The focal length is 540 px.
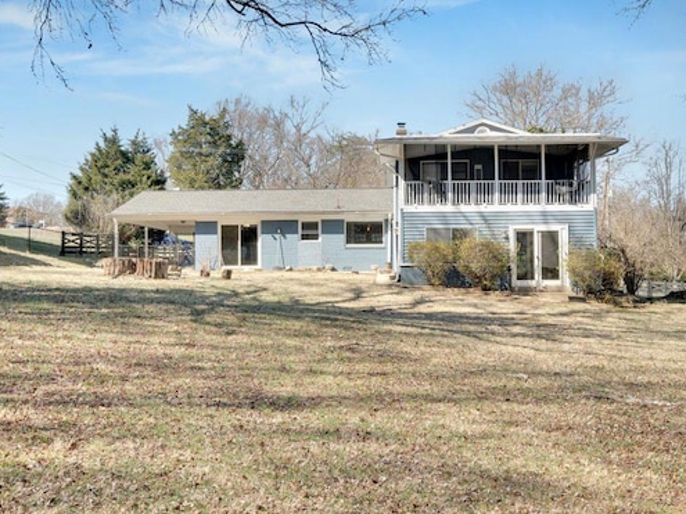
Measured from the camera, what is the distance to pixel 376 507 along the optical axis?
2984 millimetres

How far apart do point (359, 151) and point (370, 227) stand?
1755 cm

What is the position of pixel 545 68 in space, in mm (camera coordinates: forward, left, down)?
(30760, -11587, -10784)

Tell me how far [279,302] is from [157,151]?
35.7 metres

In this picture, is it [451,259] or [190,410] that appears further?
[451,259]

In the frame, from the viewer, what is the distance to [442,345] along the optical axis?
798 cm

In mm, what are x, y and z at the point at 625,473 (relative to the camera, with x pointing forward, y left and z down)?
(3616, -1916, 1465)

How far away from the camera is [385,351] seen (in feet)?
24.0

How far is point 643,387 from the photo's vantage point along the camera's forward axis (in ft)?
20.0

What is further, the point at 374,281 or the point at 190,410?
the point at 374,281

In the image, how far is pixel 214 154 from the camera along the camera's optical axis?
39806mm

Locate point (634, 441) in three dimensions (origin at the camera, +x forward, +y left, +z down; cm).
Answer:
(427, -233, 147)

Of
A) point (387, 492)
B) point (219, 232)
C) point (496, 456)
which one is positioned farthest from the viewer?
point (219, 232)

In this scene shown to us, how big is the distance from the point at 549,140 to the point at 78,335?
15.0 meters

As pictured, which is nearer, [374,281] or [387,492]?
[387,492]

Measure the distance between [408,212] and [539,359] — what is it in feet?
35.8

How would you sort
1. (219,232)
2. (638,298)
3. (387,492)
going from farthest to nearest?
(219,232), (638,298), (387,492)

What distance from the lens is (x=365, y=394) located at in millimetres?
5289

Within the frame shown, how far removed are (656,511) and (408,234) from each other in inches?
589

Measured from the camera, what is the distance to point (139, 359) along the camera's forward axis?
231 inches

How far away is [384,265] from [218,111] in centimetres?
2502

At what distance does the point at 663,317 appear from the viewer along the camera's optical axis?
12.8 metres

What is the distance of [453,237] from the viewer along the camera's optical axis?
17.8m
